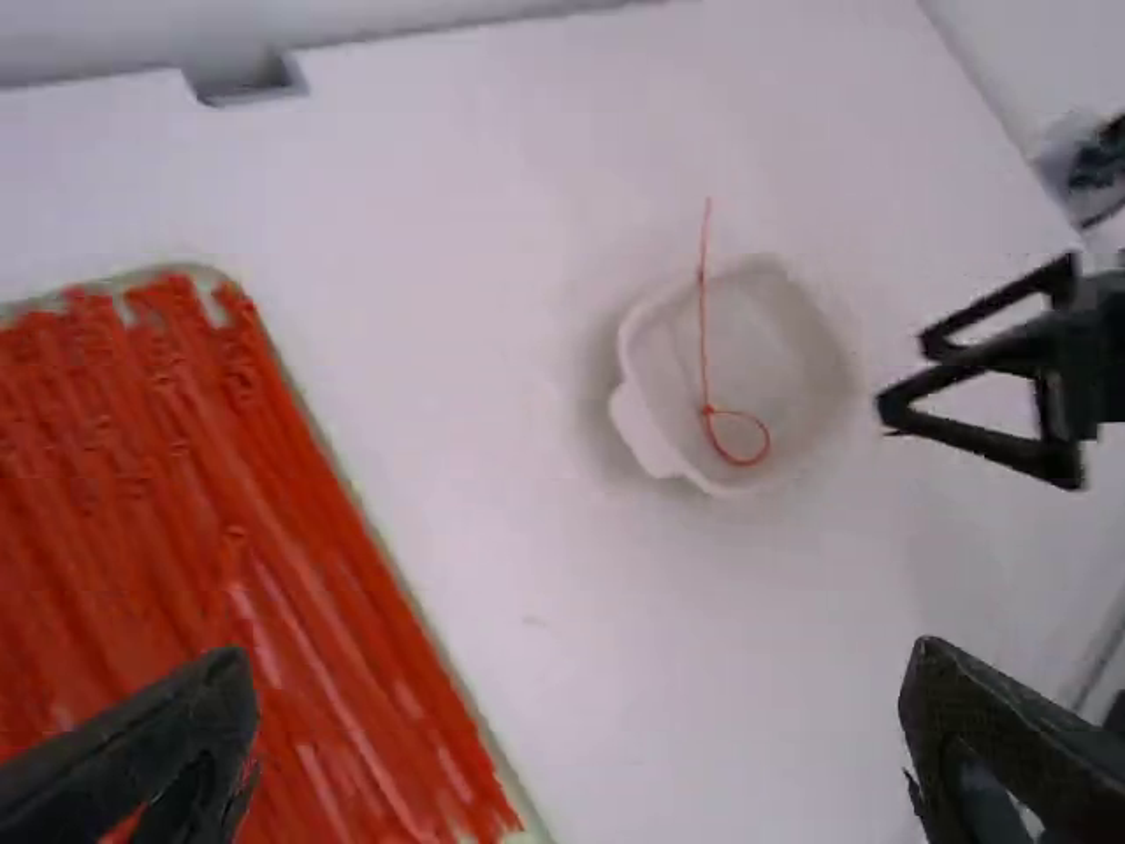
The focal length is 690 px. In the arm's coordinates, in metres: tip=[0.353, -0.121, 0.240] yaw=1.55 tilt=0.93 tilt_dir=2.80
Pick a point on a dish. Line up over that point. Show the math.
Dish: pixel (656, 424)
Going straight down, the gripper lands at: (361, 714)
Error right in the picture ≈ 0.145 m
Error up in the picture ≈ 0.157 m
Picture right, in the arm's axes = (cos(yaw), sin(yaw)) = (cos(1.55), sin(1.55)) = (0.021, 1.000)
Picture up, in the arm's axes = (-sin(yaw), cos(yaw)) = (-1.000, 0.021)
Move = error right · picture right + error up · picture up = 0.145 · (0.021, 1.000) + 0.157 · (-1.000, 0.021) = (-0.154, 0.148) m
New position = tip + move = (0.353, -0.121) + (-0.154, 0.148) = (0.199, 0.027) m
Distance to move = √((-0.154)² + 0.148²) = 0.214 m
Lined up before moving (within 0.02 m)? 0.214 ≥ 0.02, so no
